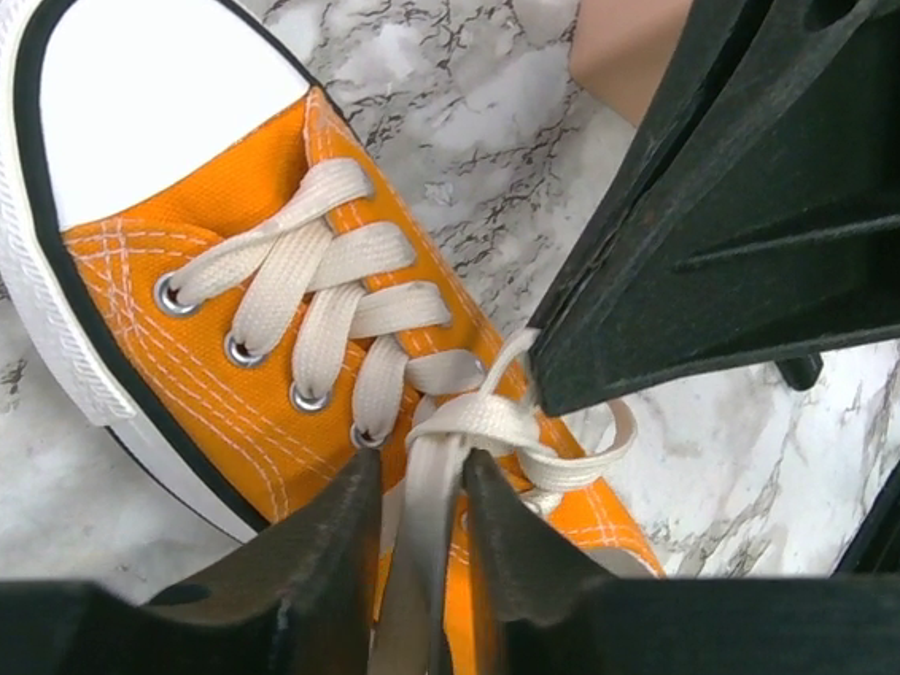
Compared with the fingertips, the shoe located at (205, 393) sits off to the side by 45 millimetres to the left.
The distance from the camera to the shoe located at (205, 393) is 143 millimetres.
